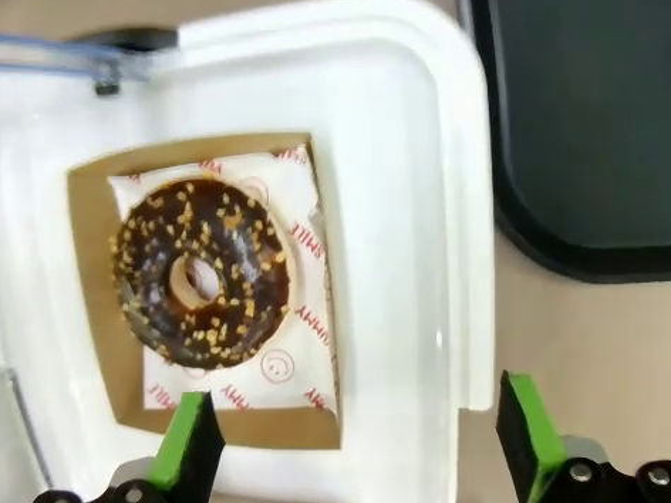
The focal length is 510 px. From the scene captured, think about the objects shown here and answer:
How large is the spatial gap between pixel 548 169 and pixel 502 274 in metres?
0.052

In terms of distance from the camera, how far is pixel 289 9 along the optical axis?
19.8 centimetres

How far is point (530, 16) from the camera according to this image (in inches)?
7.77

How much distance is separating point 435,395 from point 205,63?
19.0cm

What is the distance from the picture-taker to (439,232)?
22.5cm

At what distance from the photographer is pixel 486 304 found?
0.205 metres

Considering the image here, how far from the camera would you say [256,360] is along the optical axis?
25.8 centimetres

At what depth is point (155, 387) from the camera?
0.266 m

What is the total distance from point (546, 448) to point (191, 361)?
0.170m

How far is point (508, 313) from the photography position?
9.09 inches

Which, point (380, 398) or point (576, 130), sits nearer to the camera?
point (576, 130)

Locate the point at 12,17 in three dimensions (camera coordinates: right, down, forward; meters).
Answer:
(-0.208, -0.152, 0.262)

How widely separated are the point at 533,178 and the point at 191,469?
17.9 centimetres

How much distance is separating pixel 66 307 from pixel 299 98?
0.628 ft

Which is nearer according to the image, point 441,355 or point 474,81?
point 474,81

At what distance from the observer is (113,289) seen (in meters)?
0.250

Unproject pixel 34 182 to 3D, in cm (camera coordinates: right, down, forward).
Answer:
(-18.2, -4.3, 27.3)

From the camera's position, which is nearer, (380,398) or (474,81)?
(474,81)

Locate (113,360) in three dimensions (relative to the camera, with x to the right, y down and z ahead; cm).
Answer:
(-11.9, 5.8, 25.2)

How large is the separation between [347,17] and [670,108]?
148 mm

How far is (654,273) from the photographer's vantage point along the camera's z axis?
0.204m
